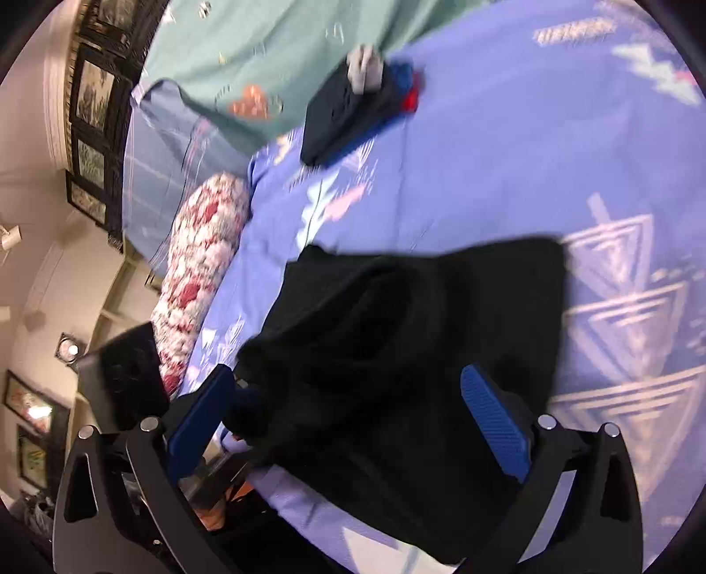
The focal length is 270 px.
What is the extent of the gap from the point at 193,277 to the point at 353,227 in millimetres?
584

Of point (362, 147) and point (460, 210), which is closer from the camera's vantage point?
point (460, 210)

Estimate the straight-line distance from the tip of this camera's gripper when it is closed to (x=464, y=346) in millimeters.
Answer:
87

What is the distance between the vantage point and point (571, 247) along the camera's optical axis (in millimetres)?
143

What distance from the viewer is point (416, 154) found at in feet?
1.08

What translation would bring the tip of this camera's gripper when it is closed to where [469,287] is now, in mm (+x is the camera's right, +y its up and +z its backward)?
(86, 38, -56)

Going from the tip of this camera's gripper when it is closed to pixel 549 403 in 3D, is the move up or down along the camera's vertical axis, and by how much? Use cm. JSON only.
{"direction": "down", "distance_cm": 3.0}

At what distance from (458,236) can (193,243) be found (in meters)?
0.82

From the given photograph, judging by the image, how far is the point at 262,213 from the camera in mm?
700

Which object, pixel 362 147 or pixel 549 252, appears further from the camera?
pixel 362 147

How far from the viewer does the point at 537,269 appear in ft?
0.50

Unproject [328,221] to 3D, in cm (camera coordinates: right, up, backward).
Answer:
(-3.6, 10.9, -43.5)

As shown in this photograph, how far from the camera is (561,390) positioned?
115 mm

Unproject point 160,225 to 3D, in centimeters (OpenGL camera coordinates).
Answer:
(-112.1, 37.6, -129.3)

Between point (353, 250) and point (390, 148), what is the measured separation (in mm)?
182

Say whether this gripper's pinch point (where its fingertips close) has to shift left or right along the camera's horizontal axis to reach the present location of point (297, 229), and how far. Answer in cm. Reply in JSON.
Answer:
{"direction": "left", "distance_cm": 10.5}

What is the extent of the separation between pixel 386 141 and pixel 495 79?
8.20 inches

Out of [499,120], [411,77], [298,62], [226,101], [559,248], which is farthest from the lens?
[226,101]

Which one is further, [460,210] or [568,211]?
[460,210]

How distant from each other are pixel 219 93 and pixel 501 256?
33.85 inches

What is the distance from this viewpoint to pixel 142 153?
0.80 metres

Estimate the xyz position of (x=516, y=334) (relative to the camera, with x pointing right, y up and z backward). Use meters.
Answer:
(0.106, -0.029, -0.149)

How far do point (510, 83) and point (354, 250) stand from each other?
0.32m

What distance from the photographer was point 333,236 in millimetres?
399

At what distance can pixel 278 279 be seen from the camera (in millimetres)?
477

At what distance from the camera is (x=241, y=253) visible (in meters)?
0.72

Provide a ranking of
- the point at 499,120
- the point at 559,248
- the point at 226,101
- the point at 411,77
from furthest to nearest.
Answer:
the point at 226,101
the point at 411,77
the point at 499,120
the point at 559,248
